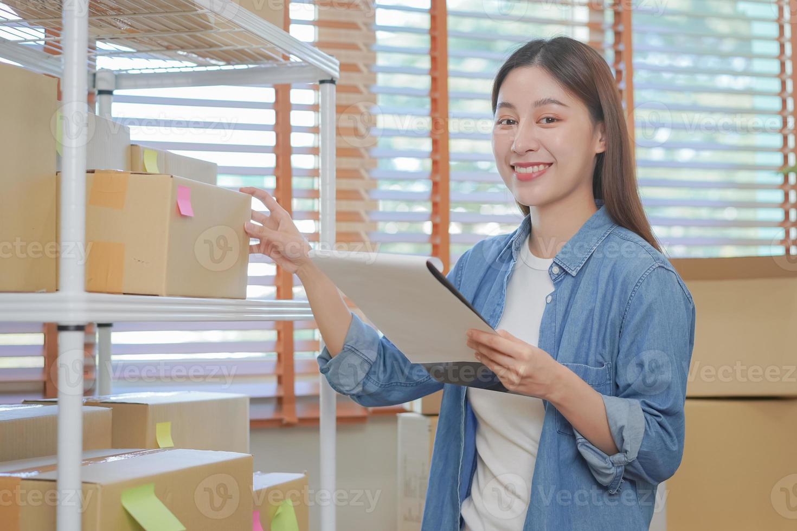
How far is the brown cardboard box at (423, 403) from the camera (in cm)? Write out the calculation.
Edges: (403, 407), (442, 392)
True size ≈ 10.9 cm
Apparent size = √((442 - 403)² + (407 - 392)²) = 42 px
Focal length ≈ 730 px
Distance = focal length · true size / apparent size = 730 · 10.9 / 42 = 189.5 cm
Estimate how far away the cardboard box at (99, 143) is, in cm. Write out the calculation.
Edges: (54, 139), (130, 139)
True size ≈ 13.3 cm
Apparent size = 130 - 54 = 76 px
Distance = focal length · true size / apparent size = 730 · 13.3 / 76 = 127.8 cm
